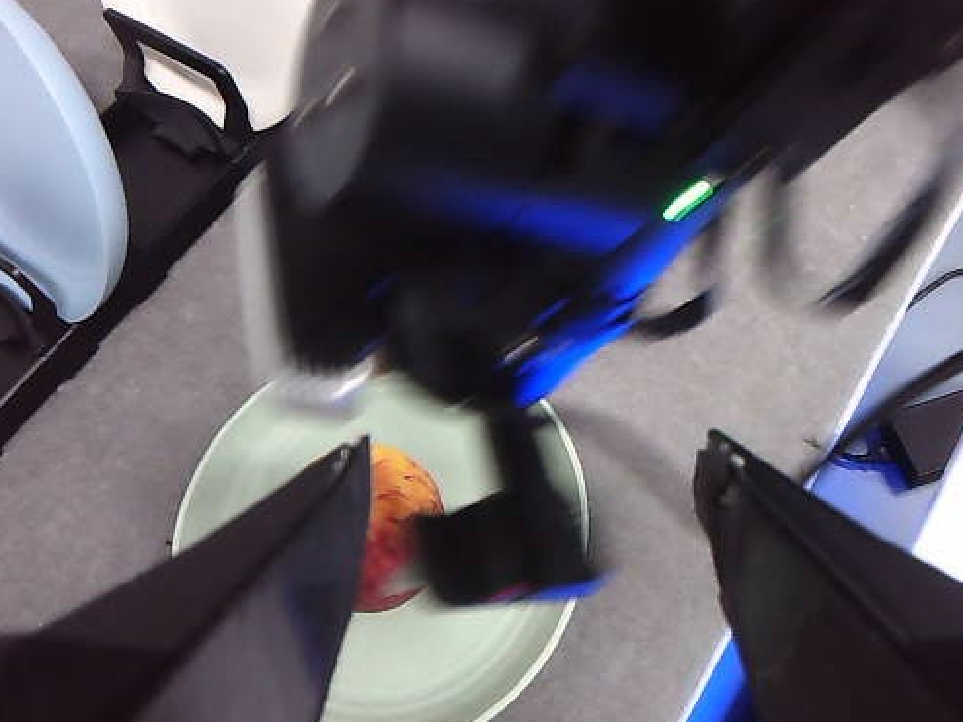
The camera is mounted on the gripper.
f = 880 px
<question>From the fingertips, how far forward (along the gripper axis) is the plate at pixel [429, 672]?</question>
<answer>Close to 204mm.</answer>
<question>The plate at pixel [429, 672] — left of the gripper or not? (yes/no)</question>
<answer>yes</answer>
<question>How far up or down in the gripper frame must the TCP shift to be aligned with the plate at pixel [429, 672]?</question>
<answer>It's 237mm down.</answer>
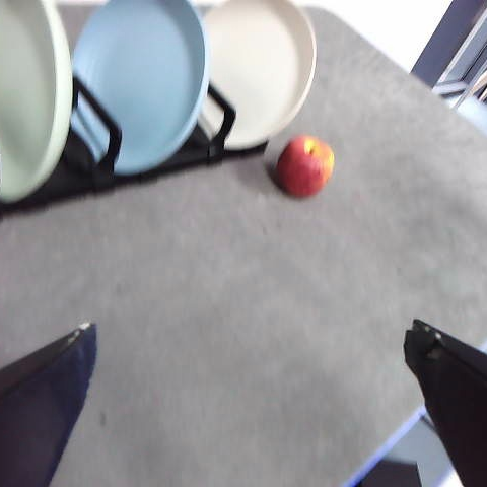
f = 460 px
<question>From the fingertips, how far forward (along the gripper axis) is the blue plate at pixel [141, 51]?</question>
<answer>Close to 417mm.</answer>
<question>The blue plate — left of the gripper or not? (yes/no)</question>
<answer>yes</answer>
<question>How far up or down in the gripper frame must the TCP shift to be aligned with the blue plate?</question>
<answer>It's 92mm up.</answer>
